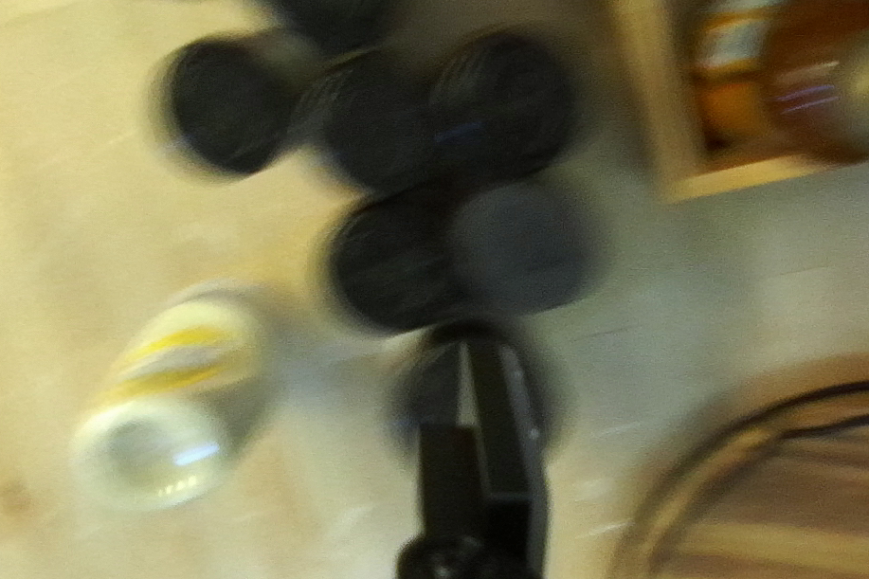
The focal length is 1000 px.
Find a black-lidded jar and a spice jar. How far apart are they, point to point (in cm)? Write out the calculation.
Black-lidded jar: pixel (501, 92), depth ≈ 30.4 cm
Spice jar: pixel (830, 74), depth ≈ 28.4 cm
Difference in the image plane ≈ 9.1 cm
Depth difference = 30.4 - 28.4 = 2.0 cm
Straight-line distance = sqrt(difference in the image plane^2 + depth difference^2) = sqrt(9.1^2 + 2.0^2) = 9.3 cm
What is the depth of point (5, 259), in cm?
44.1
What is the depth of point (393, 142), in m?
0.310
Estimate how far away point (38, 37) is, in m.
0.409
